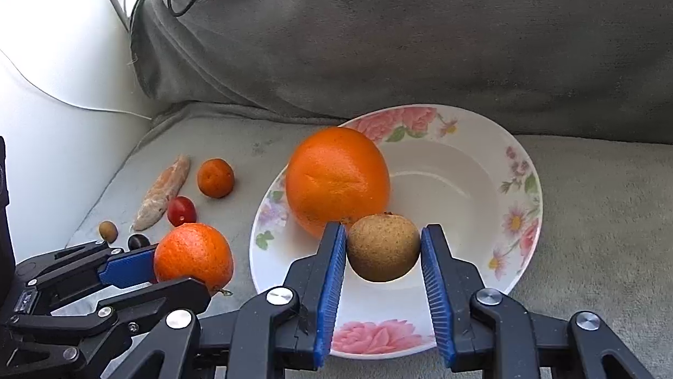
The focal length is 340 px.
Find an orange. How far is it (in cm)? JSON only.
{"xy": [337, 171], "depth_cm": 17.6}
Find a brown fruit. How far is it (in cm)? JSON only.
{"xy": [382, 242], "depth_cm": 11.4}
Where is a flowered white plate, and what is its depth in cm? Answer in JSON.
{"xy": [460, 174], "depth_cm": 21.5}
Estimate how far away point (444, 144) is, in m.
0.229
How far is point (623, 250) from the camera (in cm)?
14.7
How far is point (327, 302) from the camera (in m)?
0.079
